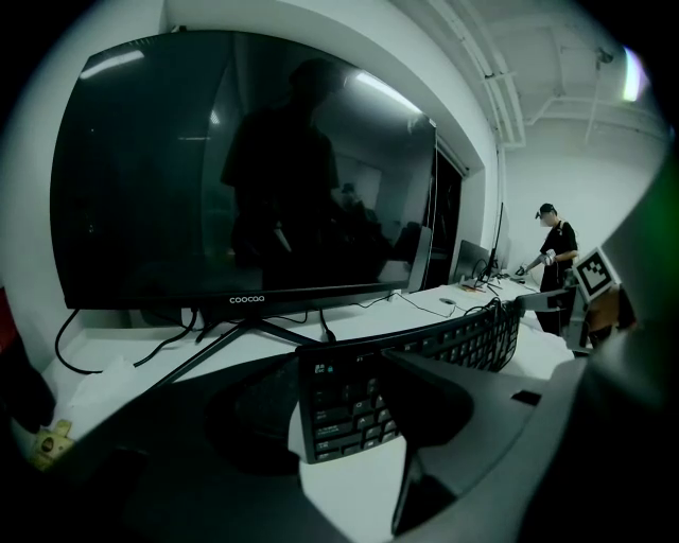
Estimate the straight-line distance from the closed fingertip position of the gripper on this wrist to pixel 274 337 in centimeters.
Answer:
22.2

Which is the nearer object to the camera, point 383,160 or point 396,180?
point 383,160

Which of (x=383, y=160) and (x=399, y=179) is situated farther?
(x=399, y=179)

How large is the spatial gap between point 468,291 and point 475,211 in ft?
3.408

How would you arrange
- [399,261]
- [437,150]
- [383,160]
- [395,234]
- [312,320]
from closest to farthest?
[383,160], [395,234], [399,261], [312,320], [437,150]

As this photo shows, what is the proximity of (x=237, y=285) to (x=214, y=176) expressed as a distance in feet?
0.418

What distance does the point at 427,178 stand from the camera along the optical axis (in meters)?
0.263

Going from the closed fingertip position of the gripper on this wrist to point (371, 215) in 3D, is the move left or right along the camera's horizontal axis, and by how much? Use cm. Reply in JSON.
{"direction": "right", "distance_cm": 4.2}

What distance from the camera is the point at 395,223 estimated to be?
26.2 cm

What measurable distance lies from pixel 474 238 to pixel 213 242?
1.803 meters

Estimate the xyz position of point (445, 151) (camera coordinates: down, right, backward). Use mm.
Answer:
(-958, 828, -936)

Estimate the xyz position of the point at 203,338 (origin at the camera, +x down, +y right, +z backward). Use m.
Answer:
(0.119, -0.247, -0.228)

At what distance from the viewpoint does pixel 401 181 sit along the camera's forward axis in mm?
239

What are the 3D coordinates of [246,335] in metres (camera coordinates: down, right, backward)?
(0.118, -0.174, -0.267)

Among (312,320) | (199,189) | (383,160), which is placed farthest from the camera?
(312,320)

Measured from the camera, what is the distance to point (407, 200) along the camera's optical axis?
0.259m

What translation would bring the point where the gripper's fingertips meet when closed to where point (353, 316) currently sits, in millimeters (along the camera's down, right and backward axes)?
(55, 29, -281)

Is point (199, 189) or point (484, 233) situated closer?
point (199, 189)

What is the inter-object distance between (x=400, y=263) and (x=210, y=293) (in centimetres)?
31.3

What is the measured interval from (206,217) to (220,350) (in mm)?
210

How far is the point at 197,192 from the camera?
12.5 centimetres

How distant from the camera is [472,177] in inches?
45.36

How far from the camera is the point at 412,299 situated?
53.3 centimetres

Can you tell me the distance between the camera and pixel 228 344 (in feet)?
0.765

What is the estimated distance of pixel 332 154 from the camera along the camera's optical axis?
0.176 metres

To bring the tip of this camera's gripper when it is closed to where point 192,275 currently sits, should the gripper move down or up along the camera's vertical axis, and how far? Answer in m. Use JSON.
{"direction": "up", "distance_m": 0.051}

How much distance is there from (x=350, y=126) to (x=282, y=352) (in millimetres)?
354
